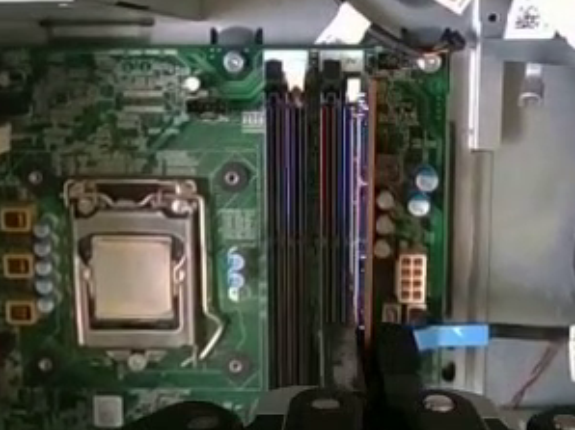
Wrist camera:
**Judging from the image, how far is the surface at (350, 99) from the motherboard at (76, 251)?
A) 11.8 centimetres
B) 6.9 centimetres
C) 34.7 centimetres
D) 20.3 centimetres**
A)

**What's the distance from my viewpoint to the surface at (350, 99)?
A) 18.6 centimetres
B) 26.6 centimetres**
B)

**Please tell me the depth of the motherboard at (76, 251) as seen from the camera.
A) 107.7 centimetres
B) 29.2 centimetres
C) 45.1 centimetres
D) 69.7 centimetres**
B)

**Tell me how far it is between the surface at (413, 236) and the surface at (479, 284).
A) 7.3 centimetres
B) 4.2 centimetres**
B)

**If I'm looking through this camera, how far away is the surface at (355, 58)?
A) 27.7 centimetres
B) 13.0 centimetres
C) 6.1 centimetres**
A)

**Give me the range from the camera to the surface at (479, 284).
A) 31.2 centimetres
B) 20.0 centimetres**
A)

